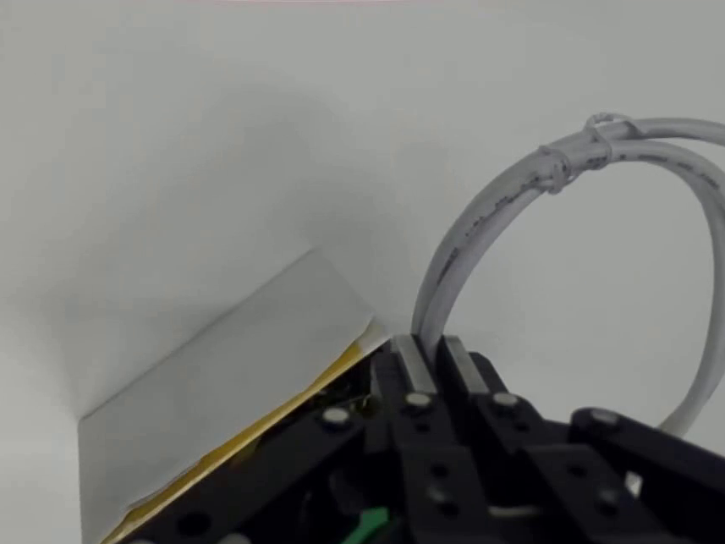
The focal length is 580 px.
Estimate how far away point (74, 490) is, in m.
0.362
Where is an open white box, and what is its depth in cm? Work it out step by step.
Pixel: (230, 359)
Edges: (80, 495), (354, 289)
Apparent size = √((354 − 80)² + (495 − 289)²) = 343 px
Actual size ≈ 17.1 cm
Depth = focal length × actual size / apparent size = 580 × 17.1 / 343 = 28.9 cm
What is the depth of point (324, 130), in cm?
31.0
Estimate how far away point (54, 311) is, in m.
0.304
